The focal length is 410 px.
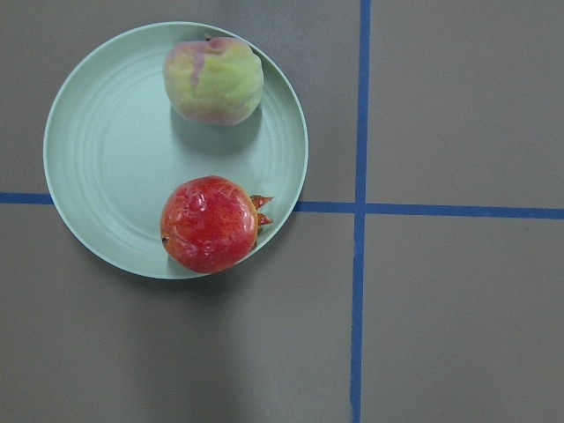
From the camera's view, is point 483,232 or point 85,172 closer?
point 85,172

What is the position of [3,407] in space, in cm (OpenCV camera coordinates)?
(-25.2, 17.9, 36.5)

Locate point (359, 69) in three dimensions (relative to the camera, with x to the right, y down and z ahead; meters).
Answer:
(0.075, -0.138, 0.398)

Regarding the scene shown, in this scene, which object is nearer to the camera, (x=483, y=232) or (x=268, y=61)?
(x=268, y=61)

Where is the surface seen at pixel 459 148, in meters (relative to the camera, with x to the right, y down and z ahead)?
(0.173, -0.060, 0.397)

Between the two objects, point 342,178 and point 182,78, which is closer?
point 182,78

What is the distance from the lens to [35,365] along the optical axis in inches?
14.52

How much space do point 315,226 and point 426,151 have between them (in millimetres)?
132

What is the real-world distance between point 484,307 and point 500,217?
0.089 m

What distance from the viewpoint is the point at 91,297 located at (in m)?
0.375

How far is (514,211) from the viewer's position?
1.301 feet

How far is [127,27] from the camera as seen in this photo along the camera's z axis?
15.40 inches

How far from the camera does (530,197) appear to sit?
15.65 inches

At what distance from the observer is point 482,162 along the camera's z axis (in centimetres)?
39.8

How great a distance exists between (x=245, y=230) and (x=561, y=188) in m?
0.318

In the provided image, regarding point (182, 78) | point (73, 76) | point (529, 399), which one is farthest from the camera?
point (529, 399)

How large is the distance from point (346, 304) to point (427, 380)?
0.105 meters

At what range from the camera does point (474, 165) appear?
1.303 feet

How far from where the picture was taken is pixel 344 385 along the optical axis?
0.379 metres

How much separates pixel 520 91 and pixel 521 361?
0.265 m

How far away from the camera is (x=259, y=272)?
1.254 ft

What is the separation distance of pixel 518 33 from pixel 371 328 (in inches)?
12.95

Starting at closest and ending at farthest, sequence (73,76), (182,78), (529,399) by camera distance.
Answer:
(182,78), (73,76), (529,399)
